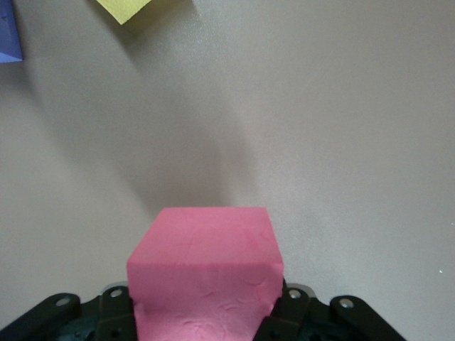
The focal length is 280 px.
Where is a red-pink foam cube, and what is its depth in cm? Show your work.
Location: (204, 269)
Edge pixels: (128, 274), (282, 274)
Size in the image = 282 - 128 = 154 px
Actual size ~ 5.9 cm
Depth = focal length * actual size / size in the image = 280 * 5.9 / 154 = 10.7 cm
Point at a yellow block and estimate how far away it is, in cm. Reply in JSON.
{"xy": [121, 14], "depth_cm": 19.3}
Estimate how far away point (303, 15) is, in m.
0.205
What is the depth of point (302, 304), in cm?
10.7
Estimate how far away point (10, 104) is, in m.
0.215
